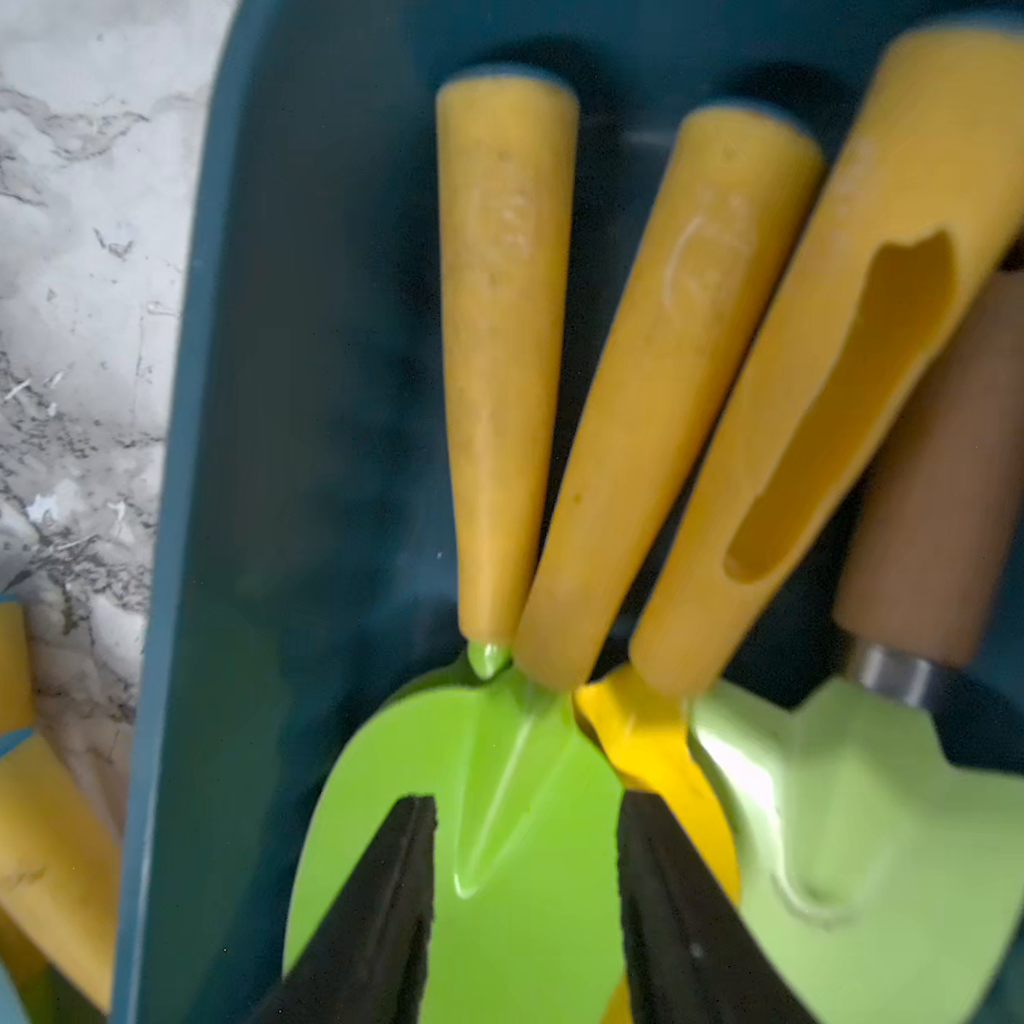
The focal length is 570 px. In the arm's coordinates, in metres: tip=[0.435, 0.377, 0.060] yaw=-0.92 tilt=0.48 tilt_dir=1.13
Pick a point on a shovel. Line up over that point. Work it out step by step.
Shovel: at (892, 847)
Going straight down, the gripper lands at: (544, 758)
Offset right in the picture ~ 0.068 m
Offset up in the picture ~ -0.010 m
Picture right, in the arm's axes = (cos(yaw), sin(yaw)) = (cos(-0.92), sin(-0.92)) = (0.606, -0.796)
Picture up, in the arm's axes = (-sin(yaw), cos(yaw)) = (0.796, 0.606)
Move = offset right * picture right + offset up * picture up = 0.068 * (0.606, -0.796) + (-0.010) * (0.796, 0.606) = (0.033, -0.060) m
Goal = tip + move = (0.435, 0.377) + (0.033, -0.060) = (0.468, 0.317) m
Length of the move = sqrt(0.033**2 + (-0.060)**2) = 0.068 m
Already lined up (within 0.02 m)? 0.068 >= 0.02, so no
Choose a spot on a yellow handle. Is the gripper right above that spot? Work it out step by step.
Yellow handle: at (743, 168)
Going straight down, the gripper lands at: (544, 758)
Offset right in the picture ~ 0.034 m
Offset up in the picture ~ 0.100 m
Picture right, in the arm's axes = (cos(yaw), sin(yaw)) = (cos(-0.92), sin(-0.92)) = (0.606, -0.796)
Picture up, in the arm's axes = (-sin(yaw), cos(yaw)) = (0.796, 0.606)
Move = offset right * picture right + offset up * picture up = 0.034 * (0.606, -0.796) + 0.100 * (0.796, 0.606) = (0.100, 0.034) m
Goal = tip + move = (0.435, 0.377) + (0.100, 0.034) = (0.535, 0.411) m
Length of the move = sqrt(0.100**2 + 0.034**2) = 0.106 m
Lined up (within 0.02 m)? 0.106 >= 0.02, so no
